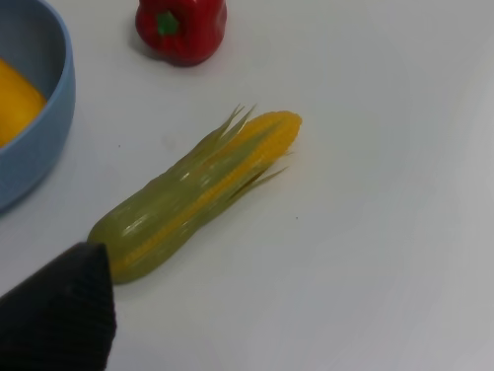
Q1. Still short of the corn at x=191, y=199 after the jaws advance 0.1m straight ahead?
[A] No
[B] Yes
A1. B

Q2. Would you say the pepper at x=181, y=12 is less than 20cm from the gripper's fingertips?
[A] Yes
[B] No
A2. B

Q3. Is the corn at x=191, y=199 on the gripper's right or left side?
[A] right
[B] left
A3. B

